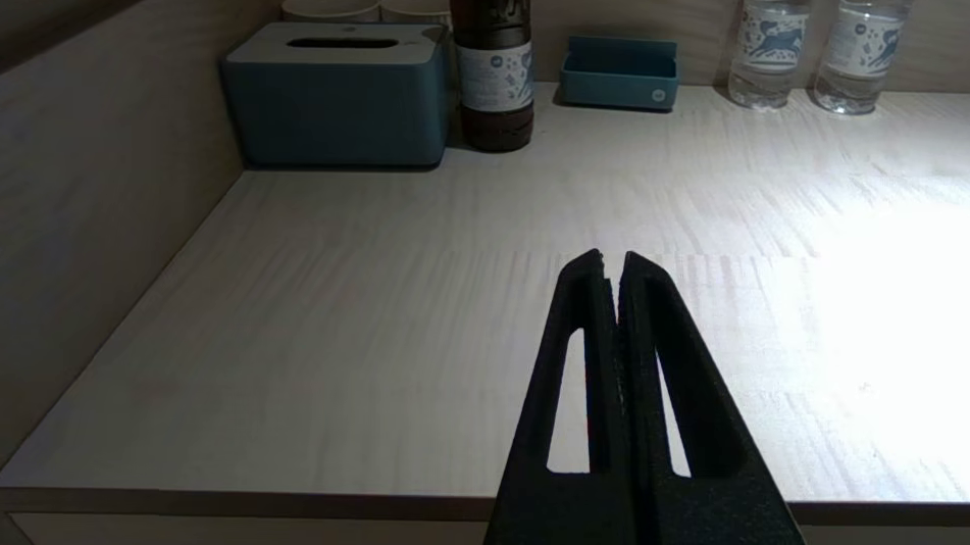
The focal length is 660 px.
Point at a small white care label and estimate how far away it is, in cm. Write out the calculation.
Pixel: (494, 68)
Endpoints: (460, 79), (531, 76)
Span in pixels = √((531 − 460)² + (79 − 76)²) = 71 px
Real span ≈ 5.9 cm
Distance = focal length × real span / span in pixels = 660 × 5.9 / 71 = 54.8 cm
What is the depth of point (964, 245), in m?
0.485
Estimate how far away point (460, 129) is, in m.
0.606
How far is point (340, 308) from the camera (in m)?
0.415
